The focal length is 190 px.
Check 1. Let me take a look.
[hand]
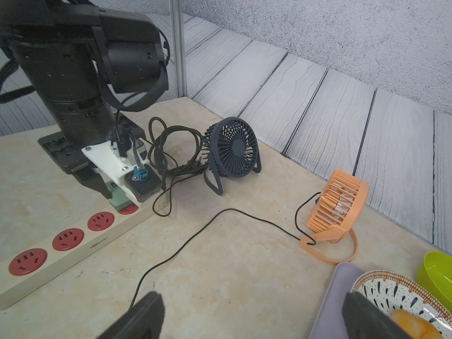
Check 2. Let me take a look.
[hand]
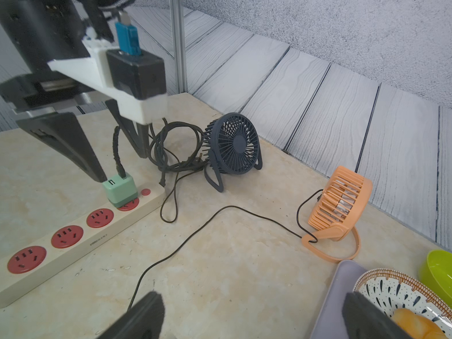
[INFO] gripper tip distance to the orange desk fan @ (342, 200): 10.8 inches
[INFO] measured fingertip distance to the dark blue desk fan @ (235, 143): 13.9 inches
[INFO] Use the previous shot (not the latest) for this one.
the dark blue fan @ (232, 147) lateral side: Left
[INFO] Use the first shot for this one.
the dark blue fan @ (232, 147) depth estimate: 16.6 inches
